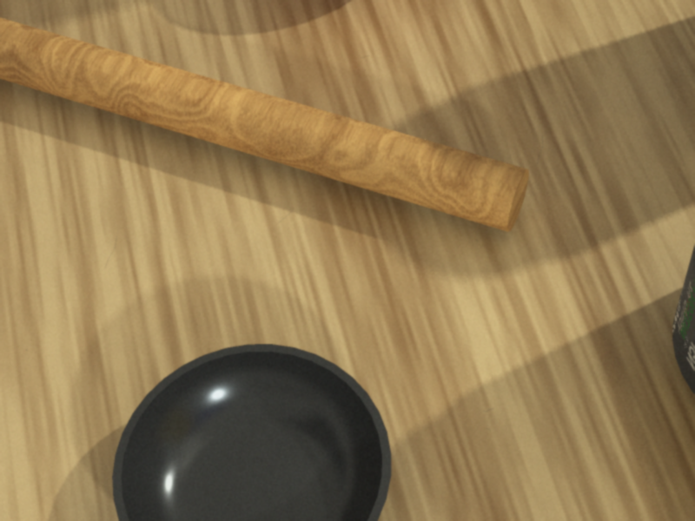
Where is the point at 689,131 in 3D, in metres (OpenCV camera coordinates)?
(0.136, -0.051, 0.528)

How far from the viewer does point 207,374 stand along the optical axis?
1.508ft

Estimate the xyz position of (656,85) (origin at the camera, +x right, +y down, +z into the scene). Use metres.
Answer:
(0.126, -0.072, 0.542)

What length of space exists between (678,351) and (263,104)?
18.2cm

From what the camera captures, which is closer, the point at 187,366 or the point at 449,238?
the point at 187,366

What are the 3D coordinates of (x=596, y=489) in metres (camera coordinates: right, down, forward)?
(0.084, 0.077, 0.447)

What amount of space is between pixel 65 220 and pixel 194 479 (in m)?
0.128

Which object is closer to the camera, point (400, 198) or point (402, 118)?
point (400, 198)

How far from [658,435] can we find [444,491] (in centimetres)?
7.7

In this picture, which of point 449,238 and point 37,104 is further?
point 37,104

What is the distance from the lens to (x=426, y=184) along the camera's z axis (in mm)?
496

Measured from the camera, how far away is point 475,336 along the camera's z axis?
18.99 inches

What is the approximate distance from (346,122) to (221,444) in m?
0.134

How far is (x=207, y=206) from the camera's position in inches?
20.57

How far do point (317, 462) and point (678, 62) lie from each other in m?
0.231

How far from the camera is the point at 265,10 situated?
57.9cm

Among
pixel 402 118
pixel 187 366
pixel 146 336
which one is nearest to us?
pixel 187 366

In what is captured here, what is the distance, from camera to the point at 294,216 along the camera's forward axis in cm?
51.7

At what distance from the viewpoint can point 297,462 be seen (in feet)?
1.492

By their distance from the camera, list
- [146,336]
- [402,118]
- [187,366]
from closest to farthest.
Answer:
[187,366] < [146,336] < [402,118]

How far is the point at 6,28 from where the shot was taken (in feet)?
1.797

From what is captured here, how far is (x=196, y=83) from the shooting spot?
52.4 cm

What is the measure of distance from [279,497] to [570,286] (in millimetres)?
134
